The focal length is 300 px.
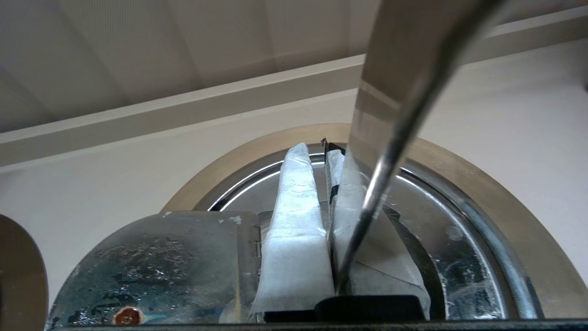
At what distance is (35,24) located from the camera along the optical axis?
22.1 cm

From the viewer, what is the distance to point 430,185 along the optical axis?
0.653ft

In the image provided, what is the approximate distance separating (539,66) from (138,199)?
38.2cm

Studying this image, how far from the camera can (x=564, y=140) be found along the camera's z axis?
0.241 m

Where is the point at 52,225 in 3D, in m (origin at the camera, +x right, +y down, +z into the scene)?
(-0.196, 0.047, 0.237)

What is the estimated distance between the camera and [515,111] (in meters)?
0.261

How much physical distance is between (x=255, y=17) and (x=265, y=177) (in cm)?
13.6

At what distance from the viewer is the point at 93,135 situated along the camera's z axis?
27.6 cm

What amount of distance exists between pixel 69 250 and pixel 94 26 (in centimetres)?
17.5

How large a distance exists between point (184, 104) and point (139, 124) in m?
0.049

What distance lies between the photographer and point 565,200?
0.212 meters

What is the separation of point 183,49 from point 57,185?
0.535 feet

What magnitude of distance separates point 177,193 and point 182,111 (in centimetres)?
8.4

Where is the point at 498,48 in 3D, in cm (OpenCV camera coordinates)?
(18.2, -10.6, 26.4)

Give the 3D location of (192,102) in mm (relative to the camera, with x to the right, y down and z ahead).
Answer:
(-95, -59, 271)

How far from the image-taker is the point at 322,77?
0.889 feet

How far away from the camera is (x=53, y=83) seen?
0.260 metres

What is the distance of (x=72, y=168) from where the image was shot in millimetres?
269
